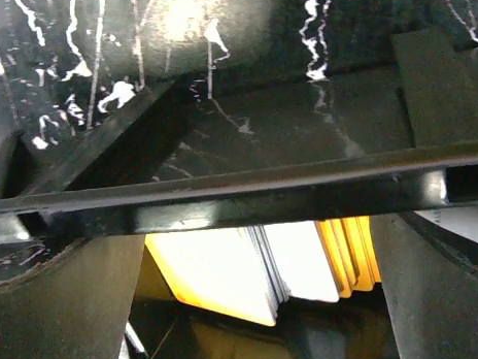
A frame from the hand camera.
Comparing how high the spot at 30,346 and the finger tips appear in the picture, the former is lower.
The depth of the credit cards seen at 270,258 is 16.3 cm.
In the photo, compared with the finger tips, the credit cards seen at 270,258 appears lower.
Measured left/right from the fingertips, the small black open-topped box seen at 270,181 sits 0.3 cm right.
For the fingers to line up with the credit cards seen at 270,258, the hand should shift 0.4 cm right.
